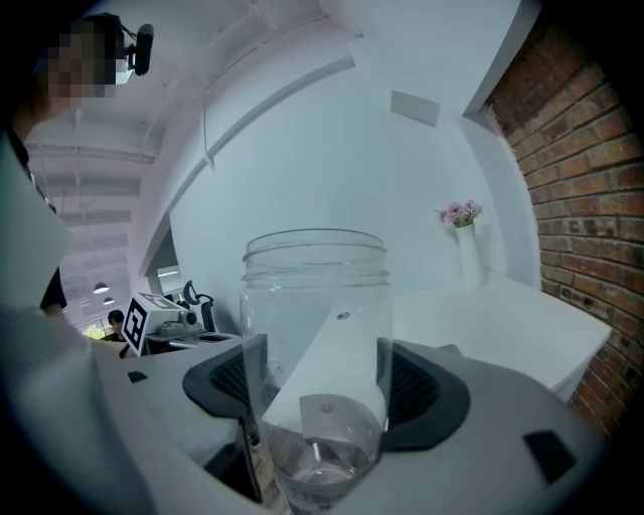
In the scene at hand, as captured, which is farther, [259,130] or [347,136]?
[259,130]

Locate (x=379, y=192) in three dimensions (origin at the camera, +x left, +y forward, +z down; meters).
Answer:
(-0.257, 0.623, -0.301)

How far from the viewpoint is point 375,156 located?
0.600 metres

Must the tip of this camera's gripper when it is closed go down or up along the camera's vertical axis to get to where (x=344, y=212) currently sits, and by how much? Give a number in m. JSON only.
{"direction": "up", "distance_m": 0.274}

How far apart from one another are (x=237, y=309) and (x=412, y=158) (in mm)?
1424

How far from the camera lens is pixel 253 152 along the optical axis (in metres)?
0.809

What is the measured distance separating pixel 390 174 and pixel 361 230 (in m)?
0.291

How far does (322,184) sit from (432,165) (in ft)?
1.707

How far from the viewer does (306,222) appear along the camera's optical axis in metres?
0.758

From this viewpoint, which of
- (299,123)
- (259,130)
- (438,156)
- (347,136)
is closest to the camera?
(438,156)

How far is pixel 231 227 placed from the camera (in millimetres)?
942

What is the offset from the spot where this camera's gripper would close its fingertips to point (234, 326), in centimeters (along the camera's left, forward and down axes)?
(71.6, 99.4, 49.8)

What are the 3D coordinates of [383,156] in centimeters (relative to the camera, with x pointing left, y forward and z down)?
(-28.1, 58.8, -47.4)

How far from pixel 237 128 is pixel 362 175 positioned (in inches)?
38.76

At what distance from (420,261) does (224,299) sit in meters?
1.345

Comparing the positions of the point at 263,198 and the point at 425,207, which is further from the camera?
the point at 263,198

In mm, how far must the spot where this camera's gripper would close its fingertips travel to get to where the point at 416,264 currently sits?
663

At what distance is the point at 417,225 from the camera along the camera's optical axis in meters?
0.592

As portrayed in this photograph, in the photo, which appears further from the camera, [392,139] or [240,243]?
[240,243]

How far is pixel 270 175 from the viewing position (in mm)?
789

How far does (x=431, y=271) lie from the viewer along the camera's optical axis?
59.4 centimetres

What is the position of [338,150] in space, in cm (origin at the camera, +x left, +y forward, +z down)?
(-8.0, 64.8, -53.8)

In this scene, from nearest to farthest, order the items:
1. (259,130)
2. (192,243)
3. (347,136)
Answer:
(347,136), (259,130), (192,243)

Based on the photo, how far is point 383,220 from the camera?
63.6 cm

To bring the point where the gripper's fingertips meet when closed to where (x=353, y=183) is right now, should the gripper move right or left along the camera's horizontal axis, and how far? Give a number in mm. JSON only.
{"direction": "right", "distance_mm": 153}

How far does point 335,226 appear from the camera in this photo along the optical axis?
27.99 inches

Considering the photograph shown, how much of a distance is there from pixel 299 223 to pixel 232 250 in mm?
552
